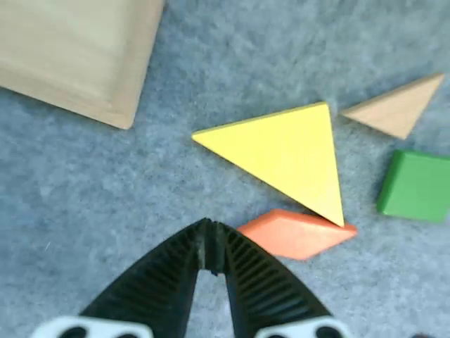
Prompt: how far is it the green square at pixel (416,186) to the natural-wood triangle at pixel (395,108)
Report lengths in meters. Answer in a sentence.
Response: Going straight from the green square at pixel (416,186) to the natural-wood triangle at pixel (395,108) covers 0.044 meters.

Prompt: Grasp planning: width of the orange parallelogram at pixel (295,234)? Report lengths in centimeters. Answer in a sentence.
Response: To fit around the orange parallelogram at pixel (295,234), the fingers should spread 2.7 centimeters.

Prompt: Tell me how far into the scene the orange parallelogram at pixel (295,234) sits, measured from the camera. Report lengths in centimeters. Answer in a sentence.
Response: Seen from the camera, the orange parallelogram at pixel (295,234) lies at a depth of 17.6 centimeters.

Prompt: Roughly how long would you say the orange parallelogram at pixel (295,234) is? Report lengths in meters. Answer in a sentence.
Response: The longest side of the orange parallelogram at pixel (295,234) is approximately 0.055 meters.

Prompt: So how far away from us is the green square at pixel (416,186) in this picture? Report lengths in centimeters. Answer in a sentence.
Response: The green square at pixel (416,186) sits 16.4 centimeters from the camera.

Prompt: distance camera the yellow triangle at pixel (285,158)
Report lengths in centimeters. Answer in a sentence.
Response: In this image, the depth of the yellow triangle at pixel (285,158) is roughly 16.0 centimeters.

